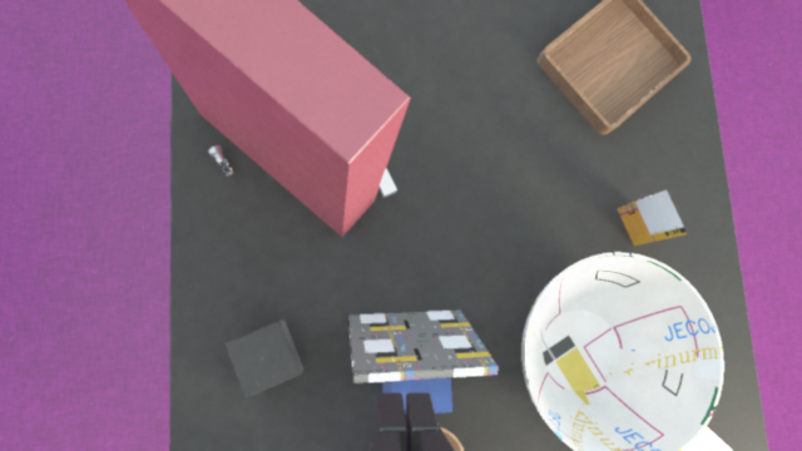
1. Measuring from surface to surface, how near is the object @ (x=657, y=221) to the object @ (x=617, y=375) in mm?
34 millimetres
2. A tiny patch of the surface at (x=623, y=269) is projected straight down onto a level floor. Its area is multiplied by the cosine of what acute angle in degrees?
67°
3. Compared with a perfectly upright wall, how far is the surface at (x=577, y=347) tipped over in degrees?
90°
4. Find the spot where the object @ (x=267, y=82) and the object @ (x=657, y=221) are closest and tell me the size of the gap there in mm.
244 millimetres
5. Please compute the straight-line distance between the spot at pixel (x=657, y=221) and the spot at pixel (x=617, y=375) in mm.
150 millimetres
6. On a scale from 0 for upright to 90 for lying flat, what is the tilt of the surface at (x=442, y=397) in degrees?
90°
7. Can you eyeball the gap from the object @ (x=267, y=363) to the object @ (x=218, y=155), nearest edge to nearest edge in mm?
142 millimetres
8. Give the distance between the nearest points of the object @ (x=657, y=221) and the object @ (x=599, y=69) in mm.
74 millimetres
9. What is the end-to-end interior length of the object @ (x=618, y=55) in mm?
118 millimetres
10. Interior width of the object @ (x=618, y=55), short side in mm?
99 millimetres
